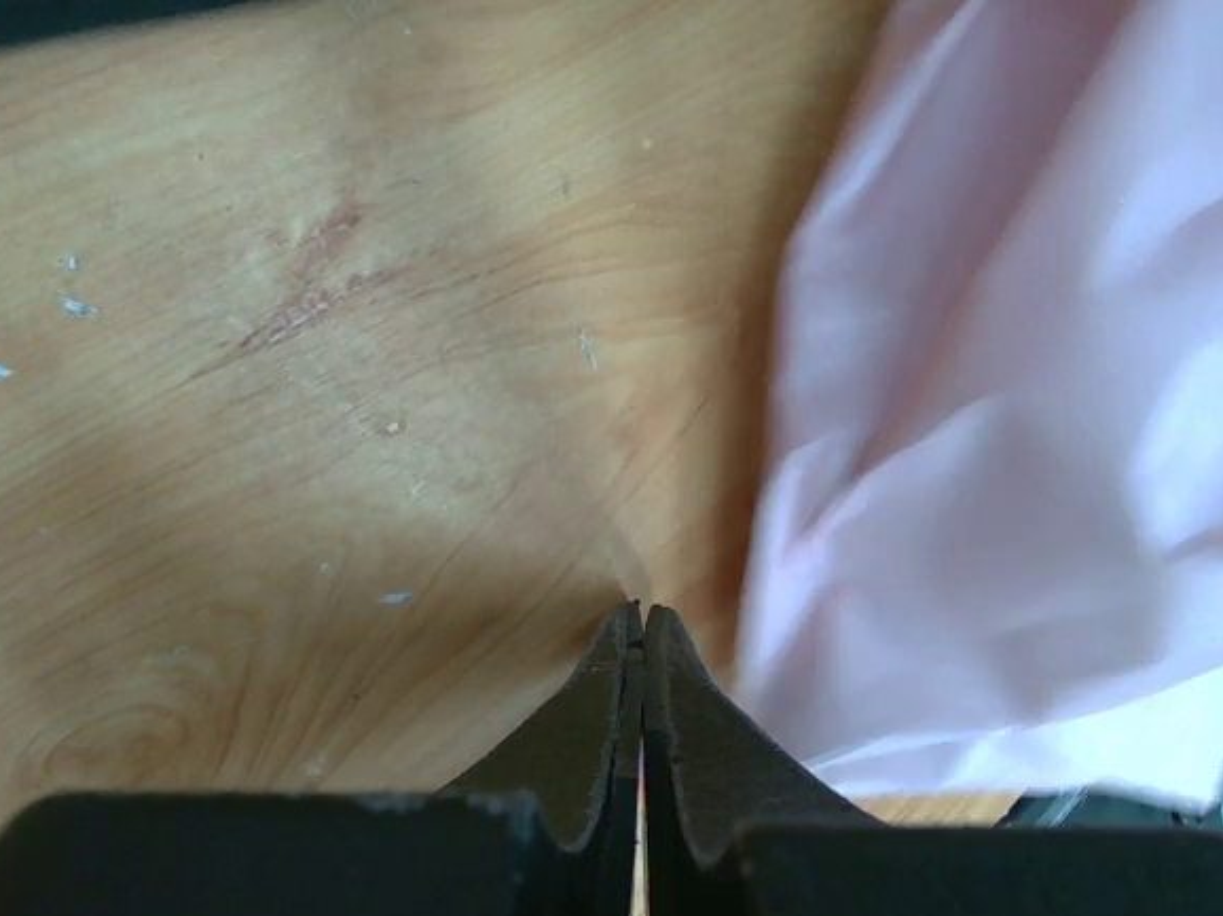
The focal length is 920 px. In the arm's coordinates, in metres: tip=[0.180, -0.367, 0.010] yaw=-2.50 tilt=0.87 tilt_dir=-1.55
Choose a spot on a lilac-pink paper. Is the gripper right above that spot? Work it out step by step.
Lilac-pink paper: at (1152, 392)
Going straight down, the gripper lands at: (629, 618)
Gap right in the image: about 0.060 m
Gap up in the image: about 0.039 m
Image right, in the arm's axes = (cos(yaw), sin(yaw)) = (cos(-2.50), sin(-2.50)) = (-0.801, -0.598)
Image up, in the arm's axes = (-sin(yaw), cos(yaw)) = (0.598, -0.801)
Move = gap right * image right + gap up * image up = 0.060 * (-0.801, -0.598) + 0.039 * (0.598, -0.801) = (-0.025, -0.067) m
Goal = tip + move = (0.180, -0.367) + (-0.025, -0.067) = (0.155, -0.434) m
Distance to move = sqrt((-0.025)^2 + (-0.067)^2) = 0.072 m
Lined up (within 0.02 m)? 0.072 >= 0.02, so no
